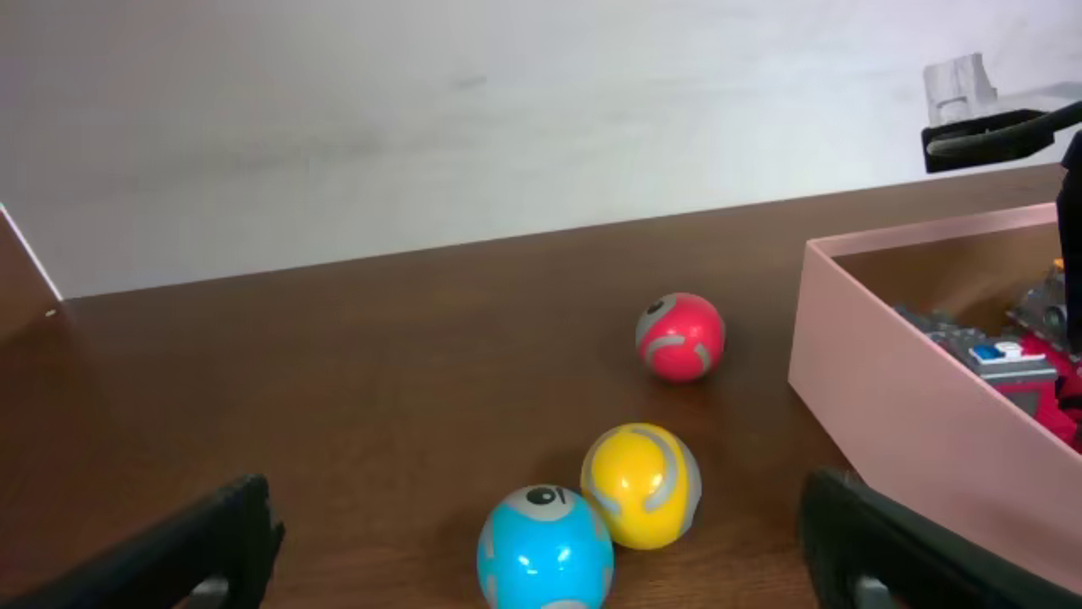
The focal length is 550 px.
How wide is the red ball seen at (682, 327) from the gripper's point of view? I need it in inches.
2.2

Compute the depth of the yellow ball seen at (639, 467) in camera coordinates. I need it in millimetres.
249

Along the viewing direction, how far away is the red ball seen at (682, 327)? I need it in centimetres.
34.8

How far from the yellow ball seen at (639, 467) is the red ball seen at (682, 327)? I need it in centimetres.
12.4

